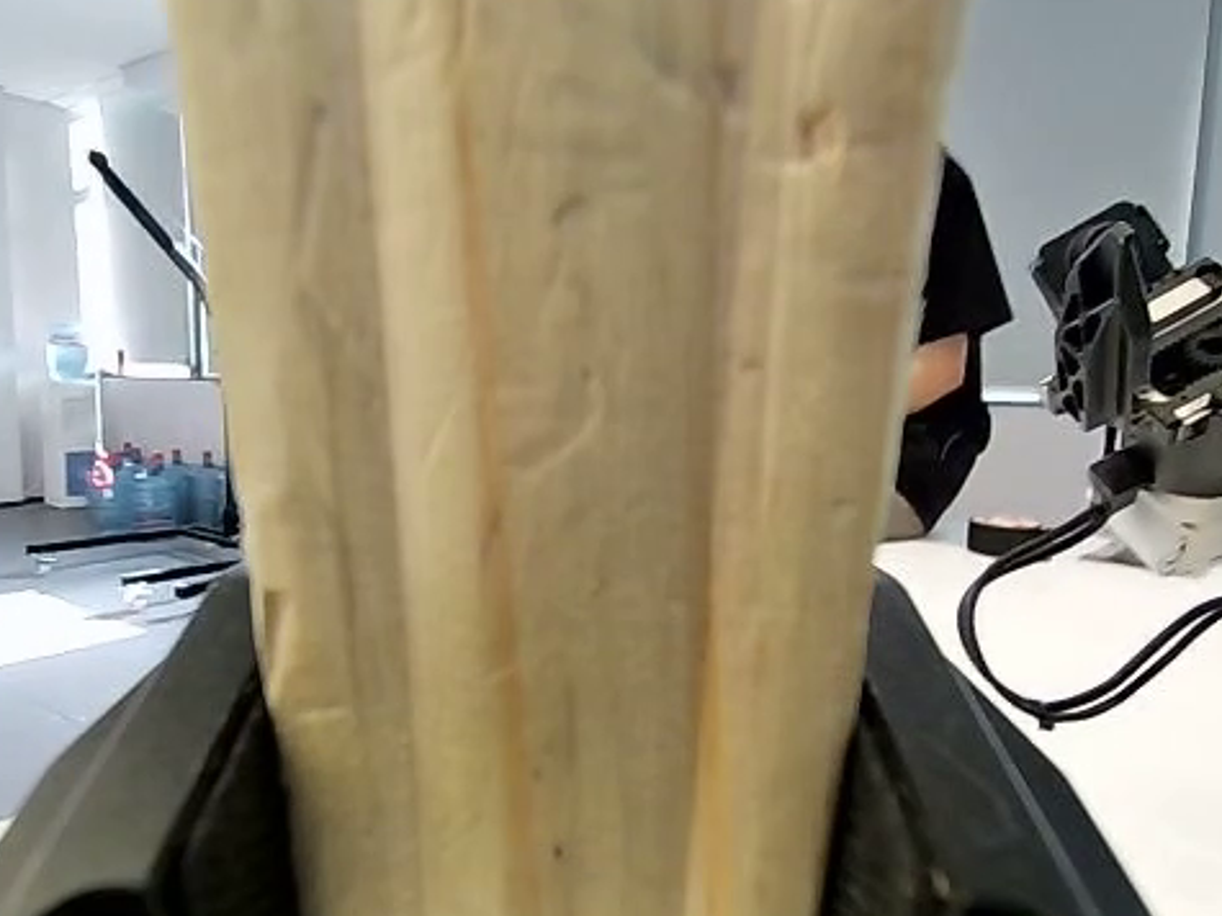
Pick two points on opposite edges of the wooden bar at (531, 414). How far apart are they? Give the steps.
Actual size ~ 4.9 cm
Edge pixels: (230, 414), (896, 414)
Apparent size = 896 - 230 = 666 px
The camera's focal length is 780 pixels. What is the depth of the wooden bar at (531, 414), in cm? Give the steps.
Distance = focal length * actual size / apparent size = 780 * 4.9 / 666 = 5.7 cm
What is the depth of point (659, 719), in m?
0.061
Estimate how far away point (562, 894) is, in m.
0.065
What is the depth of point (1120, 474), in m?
0.320
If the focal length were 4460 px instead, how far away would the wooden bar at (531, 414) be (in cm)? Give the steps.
Distance = focal length * actual size / apparent size = 4460 * 4.9 / 666 = 32.8 cm
